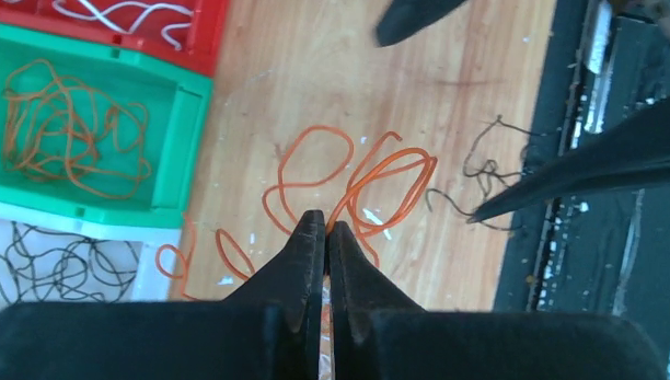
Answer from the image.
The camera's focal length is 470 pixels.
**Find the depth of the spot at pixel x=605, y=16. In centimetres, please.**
about 40.2 cm

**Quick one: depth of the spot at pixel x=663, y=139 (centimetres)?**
about 11.6 cm

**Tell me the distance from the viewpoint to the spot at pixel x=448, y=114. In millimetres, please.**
about 402 mm

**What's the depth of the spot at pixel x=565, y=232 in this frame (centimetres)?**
about 40.8 cm

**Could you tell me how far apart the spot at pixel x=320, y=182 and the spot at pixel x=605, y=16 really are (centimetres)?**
about 28.6 cm

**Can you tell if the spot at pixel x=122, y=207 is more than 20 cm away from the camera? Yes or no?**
yes

